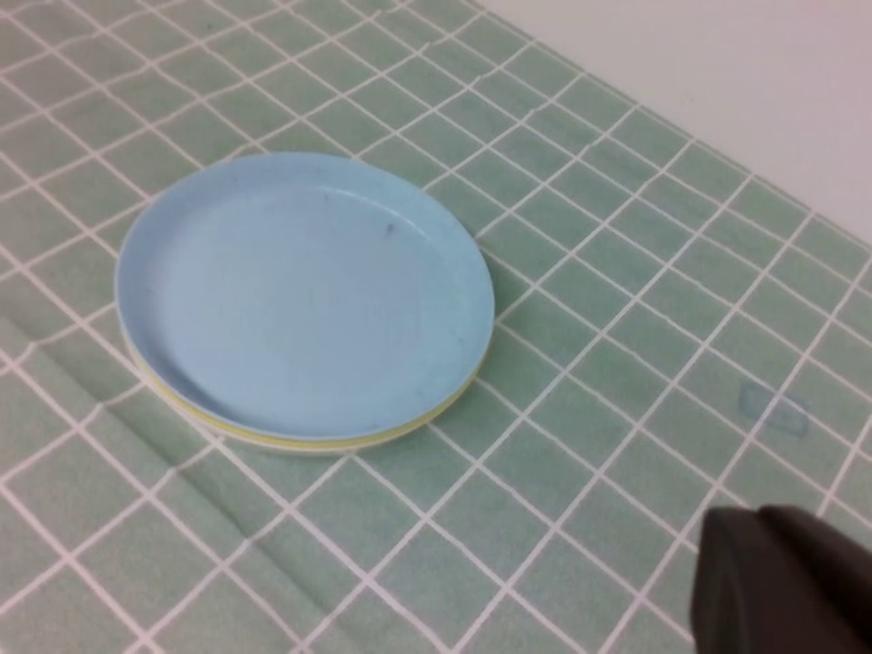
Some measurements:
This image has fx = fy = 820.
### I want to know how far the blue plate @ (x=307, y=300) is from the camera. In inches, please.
17.2 in

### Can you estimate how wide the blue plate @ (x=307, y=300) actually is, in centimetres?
19.0 cm

